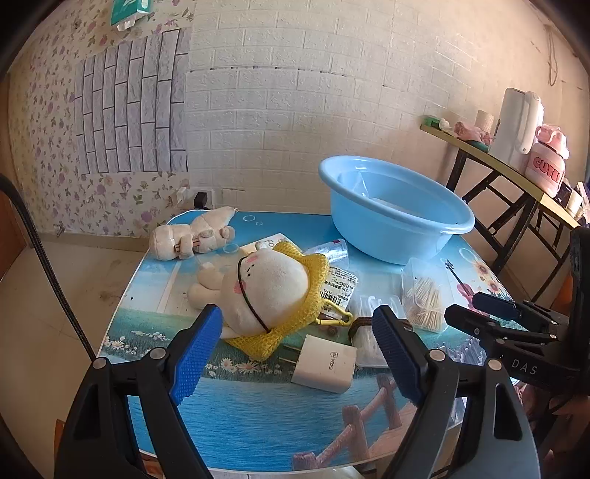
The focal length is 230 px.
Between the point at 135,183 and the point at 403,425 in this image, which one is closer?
the point at 403,425

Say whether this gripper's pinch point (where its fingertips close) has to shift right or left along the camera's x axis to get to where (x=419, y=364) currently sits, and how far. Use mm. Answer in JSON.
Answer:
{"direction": "right", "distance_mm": 44}

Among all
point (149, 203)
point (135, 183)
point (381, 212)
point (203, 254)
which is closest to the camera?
point (381, 212)

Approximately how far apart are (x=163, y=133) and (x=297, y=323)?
2.871 ft

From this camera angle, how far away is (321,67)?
1.888 feet

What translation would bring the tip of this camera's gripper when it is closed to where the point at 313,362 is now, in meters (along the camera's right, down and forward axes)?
(0.013, 0.052, 0.023)

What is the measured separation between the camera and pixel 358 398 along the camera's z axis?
151mm

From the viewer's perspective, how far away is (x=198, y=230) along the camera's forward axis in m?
0.253

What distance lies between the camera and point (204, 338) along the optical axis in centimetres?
8.8

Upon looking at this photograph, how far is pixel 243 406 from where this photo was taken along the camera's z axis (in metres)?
0.139

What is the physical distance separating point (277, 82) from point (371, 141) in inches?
15.78

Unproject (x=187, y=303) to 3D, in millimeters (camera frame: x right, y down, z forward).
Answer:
(-114, 60, 213)

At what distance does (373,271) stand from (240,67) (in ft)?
2.435

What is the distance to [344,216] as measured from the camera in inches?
11.55

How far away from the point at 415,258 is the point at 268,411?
0.822ft

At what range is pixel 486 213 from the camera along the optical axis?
2.703 feet

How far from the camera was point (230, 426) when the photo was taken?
0.123 m

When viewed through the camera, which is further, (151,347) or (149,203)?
(149,203)

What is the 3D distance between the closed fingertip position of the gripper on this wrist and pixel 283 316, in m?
0.036

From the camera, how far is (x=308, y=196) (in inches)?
34.85

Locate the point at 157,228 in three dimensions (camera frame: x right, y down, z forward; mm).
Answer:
(-167, -22, 236)

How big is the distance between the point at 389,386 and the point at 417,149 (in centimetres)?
88.4

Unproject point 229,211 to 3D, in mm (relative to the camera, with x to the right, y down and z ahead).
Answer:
(-86, -45, 282)

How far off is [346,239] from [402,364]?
0.253 m

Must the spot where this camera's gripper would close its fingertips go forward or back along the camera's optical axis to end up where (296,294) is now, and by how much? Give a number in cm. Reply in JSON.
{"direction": "forward", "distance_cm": 3.8}

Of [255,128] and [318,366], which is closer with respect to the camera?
[318,366]

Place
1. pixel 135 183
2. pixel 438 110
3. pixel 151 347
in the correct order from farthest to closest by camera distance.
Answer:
1. pixel 135 183
2. pixel 438 110
3. pixel 151 347
